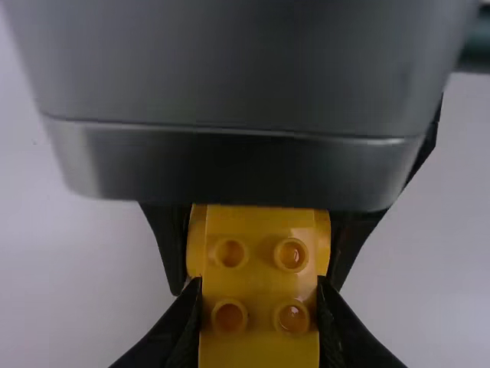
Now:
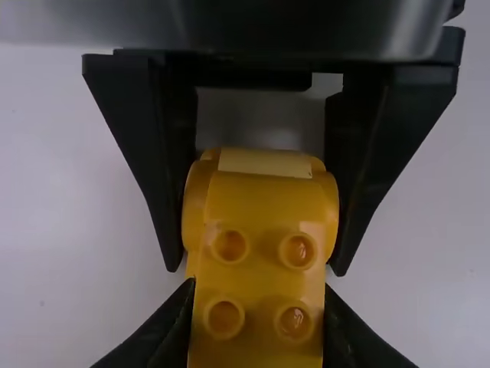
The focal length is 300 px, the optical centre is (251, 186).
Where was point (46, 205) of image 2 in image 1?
[71, 230]
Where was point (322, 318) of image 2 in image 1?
on the gripper
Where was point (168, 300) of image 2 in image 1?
on the gripper
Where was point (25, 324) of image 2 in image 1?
[55, 342]
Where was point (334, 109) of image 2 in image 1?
moved
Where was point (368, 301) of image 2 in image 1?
[372, 318]
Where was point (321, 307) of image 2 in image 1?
on the gripper
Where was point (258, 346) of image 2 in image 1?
moved
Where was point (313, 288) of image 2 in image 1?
moved
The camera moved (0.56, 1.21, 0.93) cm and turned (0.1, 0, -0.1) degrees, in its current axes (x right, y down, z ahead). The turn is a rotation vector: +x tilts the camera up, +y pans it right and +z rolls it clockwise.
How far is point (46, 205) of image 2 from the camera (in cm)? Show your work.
In image 1: (71, 230)
Lens distortion: small
With the camera's turn undone = (71, 230) rotated by (-0.1, 0, 0.1) degrees = (71, 230)
Shift in x = 71 − 46 = 25 px
Pixels from centre = 71 − 251 = -180 px
Depth = (focal length × move right − pixels from centre × move ahead) / shift = (300 × 0.56 − (-180) × 0.93) / 25 = (168 − (-167.4)) / 25 = 335.4 / 25 = 13.4 cm
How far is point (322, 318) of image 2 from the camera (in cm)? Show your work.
In image 1: it moves with the camera, so can't triangulate
Depth ≈ 7.6 cm
